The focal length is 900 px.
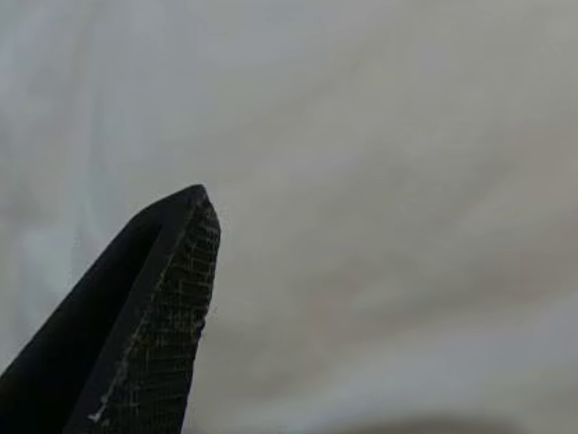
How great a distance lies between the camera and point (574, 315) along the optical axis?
0.278 metres

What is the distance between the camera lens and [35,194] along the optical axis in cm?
33.9

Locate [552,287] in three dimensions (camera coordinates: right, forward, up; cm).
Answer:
(8.5, 28.1, -2.3)

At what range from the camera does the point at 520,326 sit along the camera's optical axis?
0.286 meters

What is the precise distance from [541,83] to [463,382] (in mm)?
103

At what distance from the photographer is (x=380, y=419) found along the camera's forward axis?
310 mm

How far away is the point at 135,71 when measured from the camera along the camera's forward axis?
32.3 centimetres

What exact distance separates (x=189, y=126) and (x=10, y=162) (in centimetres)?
7.1

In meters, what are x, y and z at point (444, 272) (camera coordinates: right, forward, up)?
(0.051, 0.294, -0.018)

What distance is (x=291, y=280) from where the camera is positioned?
1.023ft

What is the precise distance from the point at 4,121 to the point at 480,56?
6.70 inches

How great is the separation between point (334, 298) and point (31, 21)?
5.70 inches

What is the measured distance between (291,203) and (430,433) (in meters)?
0.092

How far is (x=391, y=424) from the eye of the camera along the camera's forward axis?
309 mm

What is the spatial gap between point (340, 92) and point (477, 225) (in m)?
0.063

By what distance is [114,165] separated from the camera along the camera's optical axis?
32.4 centimetres

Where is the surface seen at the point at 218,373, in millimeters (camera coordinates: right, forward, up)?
(-24, 332, -56)

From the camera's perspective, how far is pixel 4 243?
0.347 metres
